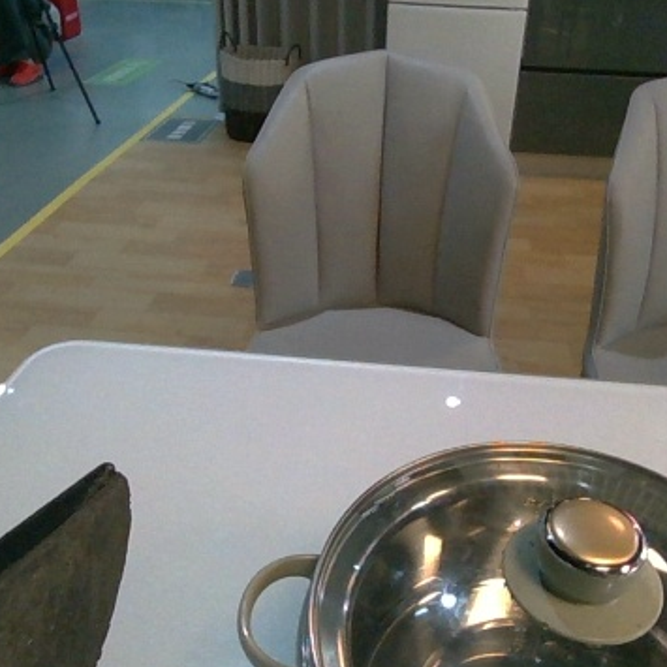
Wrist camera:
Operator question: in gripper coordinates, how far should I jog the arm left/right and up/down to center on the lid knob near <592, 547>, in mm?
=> Right by 85 mm, down by 158 mm.
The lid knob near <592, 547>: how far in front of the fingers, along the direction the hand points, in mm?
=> 145 mm.
